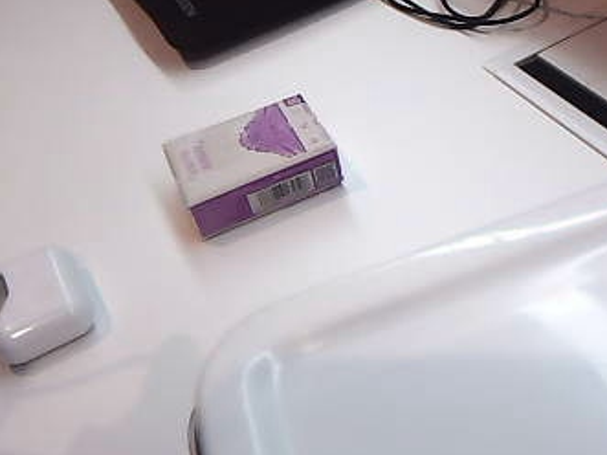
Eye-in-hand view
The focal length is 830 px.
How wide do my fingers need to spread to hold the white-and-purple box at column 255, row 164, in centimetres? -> Approximately 7.5 centimetres.
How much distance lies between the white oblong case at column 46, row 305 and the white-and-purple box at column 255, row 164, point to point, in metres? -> Approximately 0.110 metres.
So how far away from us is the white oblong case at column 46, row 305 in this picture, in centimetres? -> Approximately 36.0 centimetres.
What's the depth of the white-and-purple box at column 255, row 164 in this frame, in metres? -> Approximately 0.396 metres.
